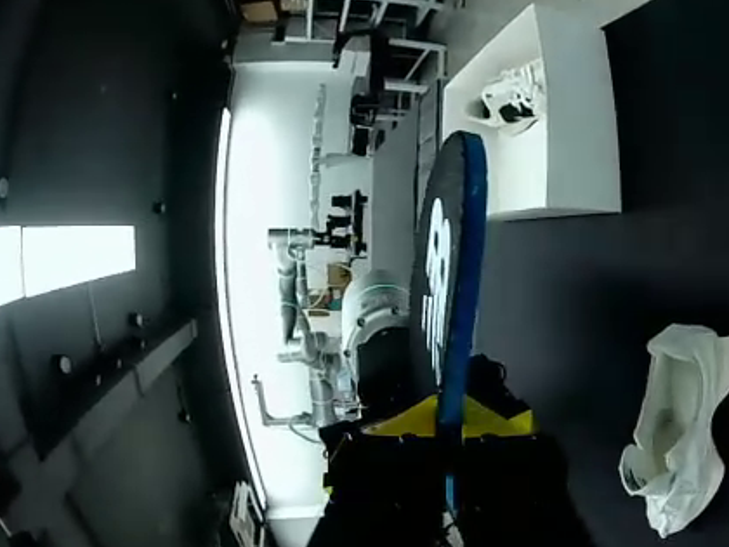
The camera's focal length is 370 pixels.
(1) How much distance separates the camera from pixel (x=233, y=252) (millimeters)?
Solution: 4552mm.
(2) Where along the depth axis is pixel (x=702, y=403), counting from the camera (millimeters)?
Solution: 219mm.
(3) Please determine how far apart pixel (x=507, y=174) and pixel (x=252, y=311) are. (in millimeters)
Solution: 4389mm.
